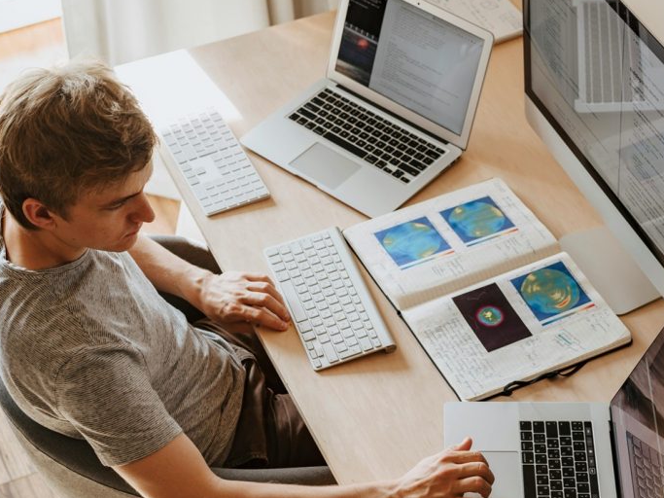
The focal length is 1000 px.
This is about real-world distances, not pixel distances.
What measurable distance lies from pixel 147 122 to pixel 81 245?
18 cm

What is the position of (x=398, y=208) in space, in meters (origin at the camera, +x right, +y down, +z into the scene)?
(0.11, -0.07, 1.67)

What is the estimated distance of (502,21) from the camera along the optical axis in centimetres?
200

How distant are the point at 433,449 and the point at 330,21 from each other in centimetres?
104

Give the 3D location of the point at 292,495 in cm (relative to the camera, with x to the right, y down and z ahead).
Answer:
(-5, 32, 129)

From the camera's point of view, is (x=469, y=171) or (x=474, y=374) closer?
(x=474, y=374)

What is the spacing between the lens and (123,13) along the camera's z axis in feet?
8.48

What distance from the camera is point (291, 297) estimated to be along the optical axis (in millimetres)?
1546

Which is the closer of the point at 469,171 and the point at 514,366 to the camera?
the point at 514,366

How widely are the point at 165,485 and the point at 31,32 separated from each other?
216 centimetres

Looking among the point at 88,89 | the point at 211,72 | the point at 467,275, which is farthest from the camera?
the point at 211,72

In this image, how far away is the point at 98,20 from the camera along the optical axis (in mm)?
2573

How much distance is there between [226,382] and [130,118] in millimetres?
477

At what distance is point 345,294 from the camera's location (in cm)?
154

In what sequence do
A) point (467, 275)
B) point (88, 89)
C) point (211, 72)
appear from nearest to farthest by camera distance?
point (88, 89) < point (467, 275) < point (211, 72)

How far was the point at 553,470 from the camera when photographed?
129cm

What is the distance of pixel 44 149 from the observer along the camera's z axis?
119 cm

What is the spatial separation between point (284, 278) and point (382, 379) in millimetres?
244

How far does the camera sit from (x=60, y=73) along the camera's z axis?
123cm

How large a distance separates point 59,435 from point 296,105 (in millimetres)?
772

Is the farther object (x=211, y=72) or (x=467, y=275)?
(x=211, y=72)

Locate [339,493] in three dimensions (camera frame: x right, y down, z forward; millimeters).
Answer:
(10, 313, 1273)

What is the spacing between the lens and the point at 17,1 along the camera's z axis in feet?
9.84
